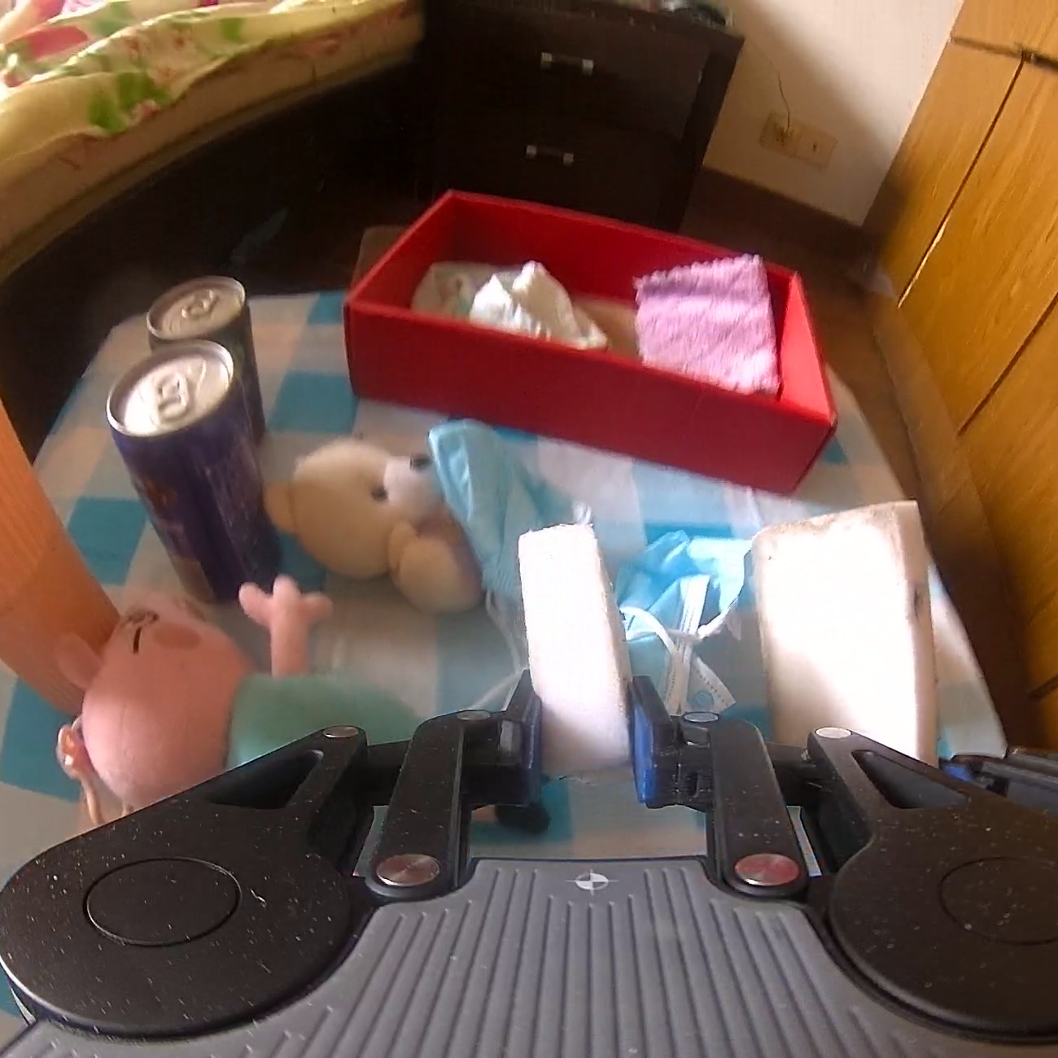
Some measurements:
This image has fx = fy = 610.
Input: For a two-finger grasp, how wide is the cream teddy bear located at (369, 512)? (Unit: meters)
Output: 0.058 metres
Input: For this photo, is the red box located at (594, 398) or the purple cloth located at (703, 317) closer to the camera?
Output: The red box
